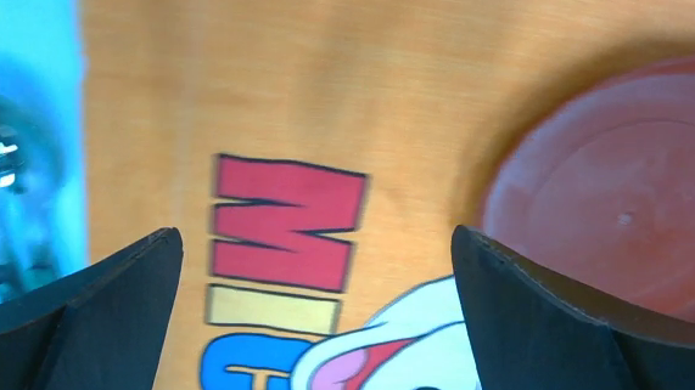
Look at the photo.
Horizontally, is the gripper to the left or right of the plate seen at (610, 214) in the frame?
left
Suppose the gripper extends 1in forward. Do the fingertips end up beyond the point level with the plate seen at (610, 214)? Return a boolean.
false
